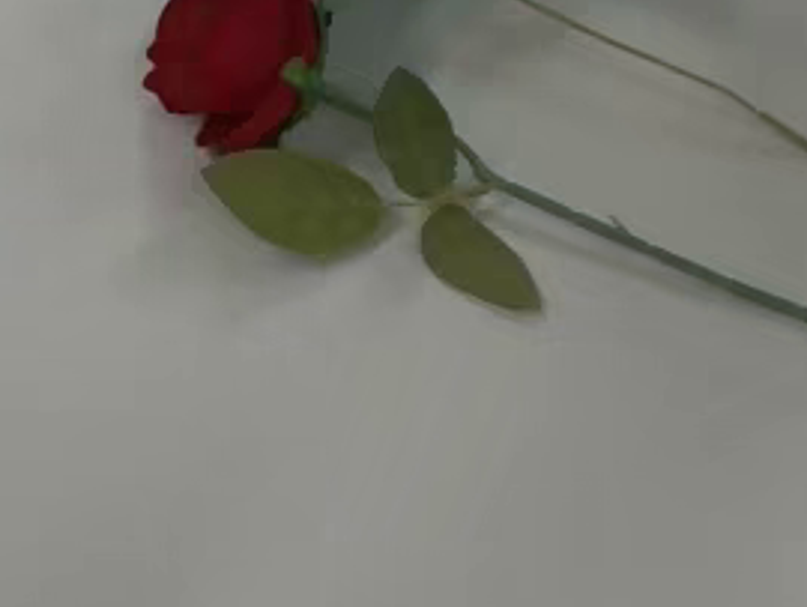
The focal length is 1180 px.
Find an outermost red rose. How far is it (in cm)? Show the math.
Position in the image: (228, 40)
Opposite edges: (160, 18), (290, 61)
Size in the image = √((290 − 160)² + (61 − 18)²) = 137 px
Physical size ≈ 5.2 cm
Depth = focal length × physical size / size in the image = 1180 × 5.2 / 137 = 44.8 cm
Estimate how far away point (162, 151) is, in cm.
48.7
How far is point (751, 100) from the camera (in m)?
0.534
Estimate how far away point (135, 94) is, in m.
0.501
